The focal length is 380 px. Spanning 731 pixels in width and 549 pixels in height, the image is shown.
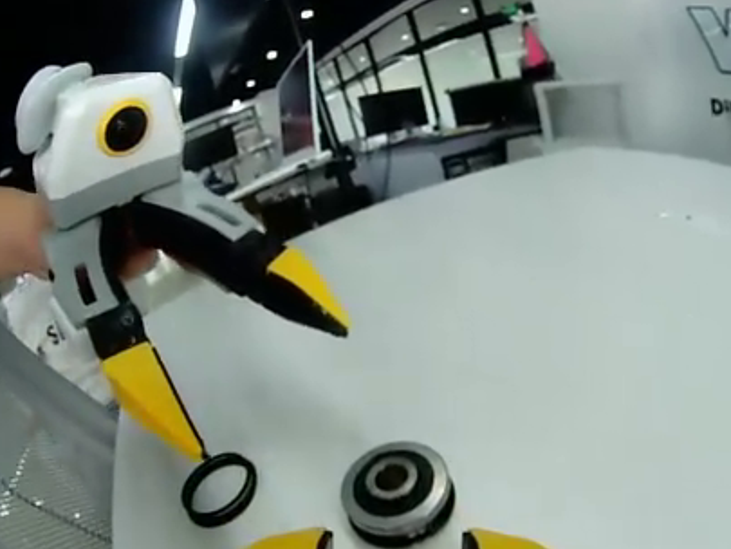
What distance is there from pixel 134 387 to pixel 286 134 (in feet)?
2.838

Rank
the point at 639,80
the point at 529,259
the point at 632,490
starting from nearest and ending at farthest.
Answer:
the point at 632,490 < the point at 529,259 < the point at 639,80

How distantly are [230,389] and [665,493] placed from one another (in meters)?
0.268

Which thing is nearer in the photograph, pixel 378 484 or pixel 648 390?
pixel 378 484

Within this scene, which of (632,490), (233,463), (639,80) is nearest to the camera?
(632,490)

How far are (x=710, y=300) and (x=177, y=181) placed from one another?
352 mm

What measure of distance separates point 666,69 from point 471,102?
1.690 meters

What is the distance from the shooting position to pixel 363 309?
0.313 m

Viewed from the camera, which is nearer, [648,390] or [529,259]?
[648,390]

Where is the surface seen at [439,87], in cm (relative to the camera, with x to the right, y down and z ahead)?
(72.1, -199.6, 364.5)

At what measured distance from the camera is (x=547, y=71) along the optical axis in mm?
1902

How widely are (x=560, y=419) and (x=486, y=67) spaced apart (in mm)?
3765

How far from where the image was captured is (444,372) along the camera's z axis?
8.21 inches

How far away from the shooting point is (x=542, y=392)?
171 mm

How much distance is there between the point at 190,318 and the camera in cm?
42.8

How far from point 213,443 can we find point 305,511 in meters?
0.090

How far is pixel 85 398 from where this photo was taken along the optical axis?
0.267m

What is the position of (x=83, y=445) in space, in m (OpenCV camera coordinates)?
(-0.236, 0.124, 0.228)

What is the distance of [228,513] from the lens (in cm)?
14.6

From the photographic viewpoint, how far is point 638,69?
1.545 metres

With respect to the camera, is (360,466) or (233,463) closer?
(360,466)

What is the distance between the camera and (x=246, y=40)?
0.632 m

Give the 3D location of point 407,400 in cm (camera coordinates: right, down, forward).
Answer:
(2.2, 6.7, 19.6)
